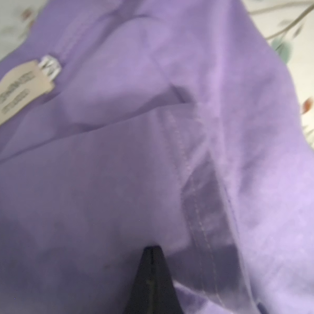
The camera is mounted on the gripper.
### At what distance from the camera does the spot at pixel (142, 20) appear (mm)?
90 mm.

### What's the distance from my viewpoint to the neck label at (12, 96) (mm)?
87 mm.

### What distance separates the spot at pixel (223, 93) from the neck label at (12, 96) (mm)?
111 mm.

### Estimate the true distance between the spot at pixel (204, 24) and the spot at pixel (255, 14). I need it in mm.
36 mm.

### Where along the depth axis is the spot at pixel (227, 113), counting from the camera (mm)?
99 mm.

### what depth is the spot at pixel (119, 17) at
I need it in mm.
91 mm.

